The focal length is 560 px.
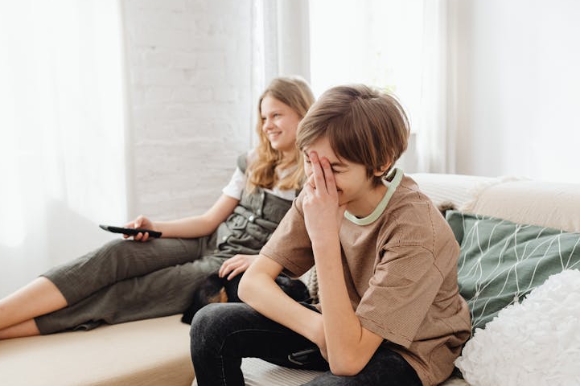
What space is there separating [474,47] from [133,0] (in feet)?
6.53

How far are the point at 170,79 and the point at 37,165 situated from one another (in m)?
0.67

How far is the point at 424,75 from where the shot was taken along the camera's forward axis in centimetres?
329

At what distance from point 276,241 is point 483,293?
527 mm

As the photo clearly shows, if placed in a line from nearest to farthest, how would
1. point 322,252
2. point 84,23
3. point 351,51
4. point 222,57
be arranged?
point 322,252 → point 84,23 → point 222,57 → point 351,51

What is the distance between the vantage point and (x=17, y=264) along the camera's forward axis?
2.12m

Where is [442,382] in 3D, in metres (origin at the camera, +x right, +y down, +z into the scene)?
(0.33, 0.41, 1.20)

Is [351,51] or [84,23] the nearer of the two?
[84,23]

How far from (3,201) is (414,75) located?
2.35 metres

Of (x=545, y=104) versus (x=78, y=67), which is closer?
(x=78, y=67)

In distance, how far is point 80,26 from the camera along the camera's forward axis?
2177 mm

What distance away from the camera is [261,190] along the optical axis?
202 centimetres

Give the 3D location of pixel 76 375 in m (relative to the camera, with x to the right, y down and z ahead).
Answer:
(-0.52, 0.44, 1.36)

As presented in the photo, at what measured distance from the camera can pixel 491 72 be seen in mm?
3192

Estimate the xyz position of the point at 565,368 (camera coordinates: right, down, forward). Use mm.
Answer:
(489, 312, 990)

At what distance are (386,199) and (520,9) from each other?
7.57ft

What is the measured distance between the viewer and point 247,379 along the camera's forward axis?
1.32 meters

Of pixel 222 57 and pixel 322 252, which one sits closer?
pixel 322 252

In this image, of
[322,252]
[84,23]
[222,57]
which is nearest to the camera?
[322,252]

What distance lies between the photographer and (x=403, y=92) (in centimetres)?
340

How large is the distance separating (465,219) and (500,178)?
0.21 metres

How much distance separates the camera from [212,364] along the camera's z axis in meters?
1.19

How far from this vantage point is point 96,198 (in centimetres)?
228
